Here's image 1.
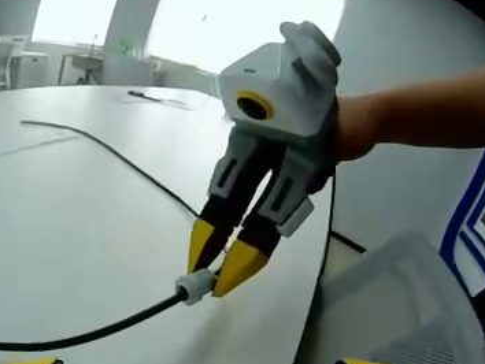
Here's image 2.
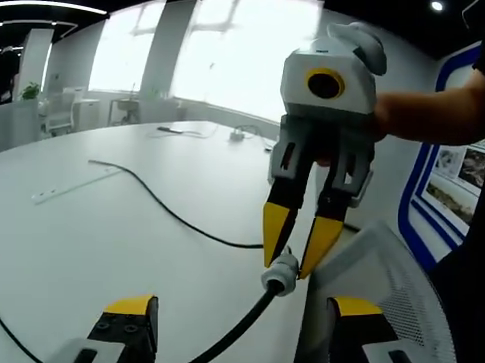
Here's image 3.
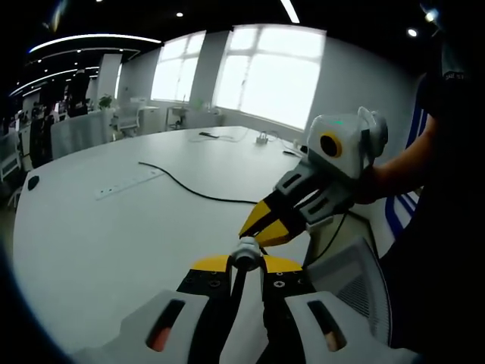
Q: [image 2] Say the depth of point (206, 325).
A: 8.8 in.
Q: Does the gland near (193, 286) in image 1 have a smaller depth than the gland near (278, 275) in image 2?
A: No.
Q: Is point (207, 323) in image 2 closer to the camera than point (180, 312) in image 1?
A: Yes.
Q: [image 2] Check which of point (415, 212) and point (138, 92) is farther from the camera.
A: Point (138, 92).
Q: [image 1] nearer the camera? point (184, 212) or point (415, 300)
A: Point (415, 300).
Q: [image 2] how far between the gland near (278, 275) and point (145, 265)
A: 9.9 in.
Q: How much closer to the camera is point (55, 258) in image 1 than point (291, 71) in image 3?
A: 67.0 in.
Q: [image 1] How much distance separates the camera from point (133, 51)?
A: 114.9 in.
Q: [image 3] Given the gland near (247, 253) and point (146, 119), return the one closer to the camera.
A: The gland near (247, 253).
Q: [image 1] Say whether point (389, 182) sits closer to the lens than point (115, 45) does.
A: Yes.
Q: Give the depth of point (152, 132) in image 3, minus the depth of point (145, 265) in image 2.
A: 107.8 in.
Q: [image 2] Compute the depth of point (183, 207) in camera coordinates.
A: 19.1 in.
